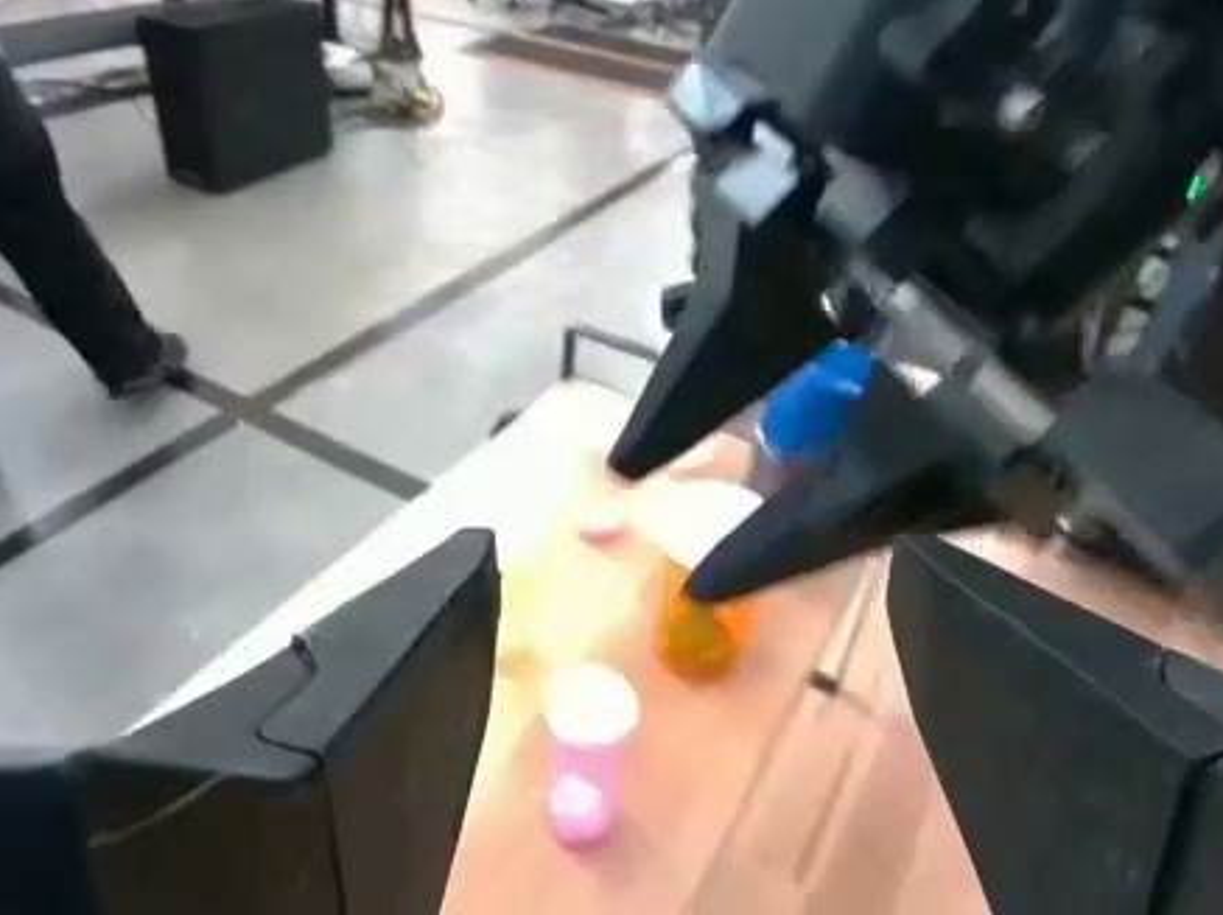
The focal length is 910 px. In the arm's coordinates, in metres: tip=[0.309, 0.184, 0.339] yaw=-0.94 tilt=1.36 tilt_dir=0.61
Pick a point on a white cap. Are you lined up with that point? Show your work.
White cap: pixel (589, 700)
Going straight down, the gripper lands: below the image
Gap right in the image ≈ -0.013 m
Gap up in the image ≈ 0.102 m
Image right, in the arm's axes = (cos(yaw), sin(yaw)) = (cos(-0.94), sin(-0.94)) = (0.590, -0.808)
Image up, in the arm's axes = (-sin(yaw), cos(yaw)) = (0.808, 0.590)
Move = gap right * image right + gap up * image up = -0.013 * (0.590, -0.808) + 0.102 * (0.808, 0.590) = (0.075, 0.071) m
New position = tip + move = (0.309, 0.184) + (0.075, 0.071) = (0.384, 0.255) m
Length of the move = sqrt(0.075^2 + 0.071^2) = 0.103 m
Lined up (within 0.02 m)? 0.103 >= 0.02, so no
